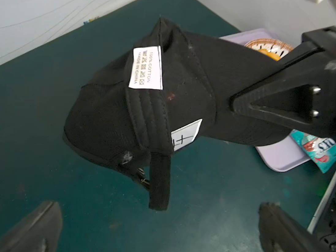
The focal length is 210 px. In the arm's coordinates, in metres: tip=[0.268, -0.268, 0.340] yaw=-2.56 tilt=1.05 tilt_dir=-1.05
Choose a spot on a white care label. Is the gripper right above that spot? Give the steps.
White care label: at (145, 66)
Going straight down, the gripper lands at: (141, 234)
Gap right in the image ≈ -0.008 m
Gap up in the image ≈ 0.086 m
Image right, in the arm's axes = (cos(yaw), sin(yaw)) = (cos(-2.56), sin(-2.56)) = (-0.836, -0.549)
Image up, in the arm's axes = (-sin(yaw), cos(yaw)) = (0.549, -0.836)
Move = gap right × image right + gap up × image up = -0.008 × (-0.836, -0.549) + 0.086 × (0.549, -0.836) = (0.054, -0.068) m
Target = tip + move = (0.268, -0.268) + (0.054, -0.068) = (0.322, -0.336) m
Length of the move = √(0.054² + (-0.068)²) = 0.087 m
Lined up (within 0.02 m)? 0.087 ≥ 0.02, so no
